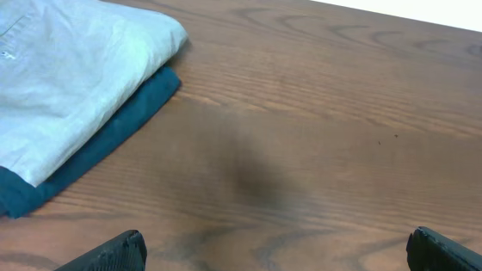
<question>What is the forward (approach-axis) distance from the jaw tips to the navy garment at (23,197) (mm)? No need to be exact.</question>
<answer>160 millimetres</answer>
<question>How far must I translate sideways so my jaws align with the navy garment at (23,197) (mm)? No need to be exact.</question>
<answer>left: 261 millimetres</answer>
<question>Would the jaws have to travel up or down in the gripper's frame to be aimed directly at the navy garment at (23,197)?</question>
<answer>down</answer>
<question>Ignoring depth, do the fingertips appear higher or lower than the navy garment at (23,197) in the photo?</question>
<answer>lower</answer>
